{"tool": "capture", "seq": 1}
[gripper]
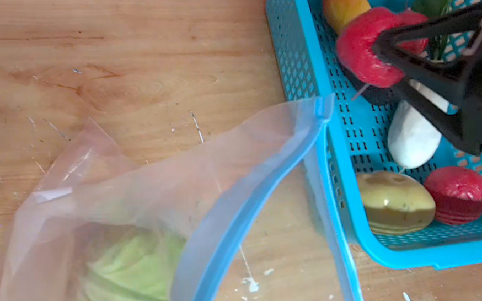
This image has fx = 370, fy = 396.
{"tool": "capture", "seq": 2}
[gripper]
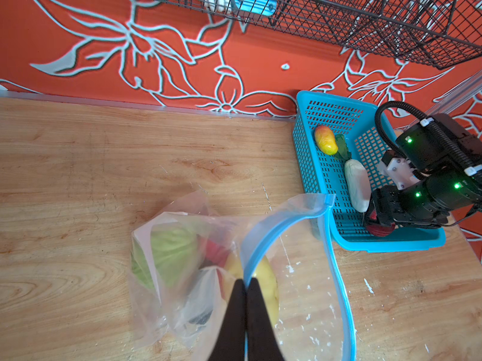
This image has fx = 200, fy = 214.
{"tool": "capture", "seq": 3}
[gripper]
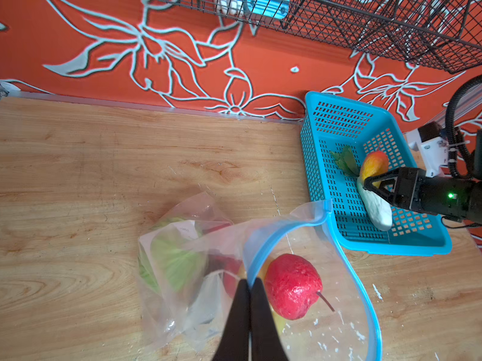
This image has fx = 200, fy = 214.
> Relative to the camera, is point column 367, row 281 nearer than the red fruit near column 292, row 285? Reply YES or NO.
NO.
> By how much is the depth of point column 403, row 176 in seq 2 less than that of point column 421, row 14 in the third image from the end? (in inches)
5.8 inches.
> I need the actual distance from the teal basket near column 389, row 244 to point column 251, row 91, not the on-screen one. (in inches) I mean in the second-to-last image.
16.9 inches.
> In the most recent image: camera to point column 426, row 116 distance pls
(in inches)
25.8 inches.
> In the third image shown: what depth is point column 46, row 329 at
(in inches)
11.4 inches.
